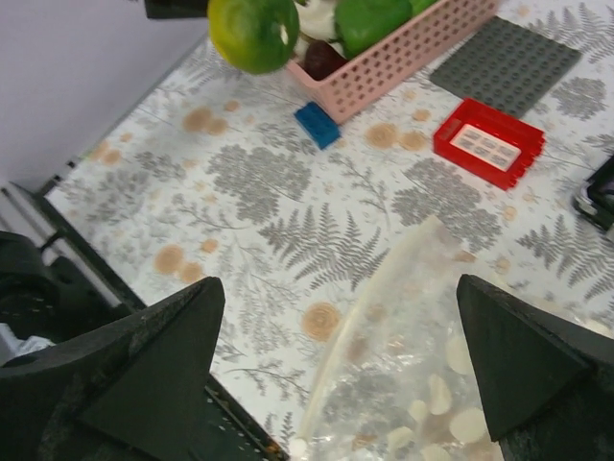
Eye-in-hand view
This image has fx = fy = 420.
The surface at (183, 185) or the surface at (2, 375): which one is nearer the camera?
the surface at (2, 375)

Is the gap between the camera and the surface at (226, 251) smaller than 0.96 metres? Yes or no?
yes

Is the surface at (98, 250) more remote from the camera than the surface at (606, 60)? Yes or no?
yes

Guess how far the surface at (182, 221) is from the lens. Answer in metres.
approx. 0.545 metres

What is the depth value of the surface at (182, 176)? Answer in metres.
approx. 0.580 metres

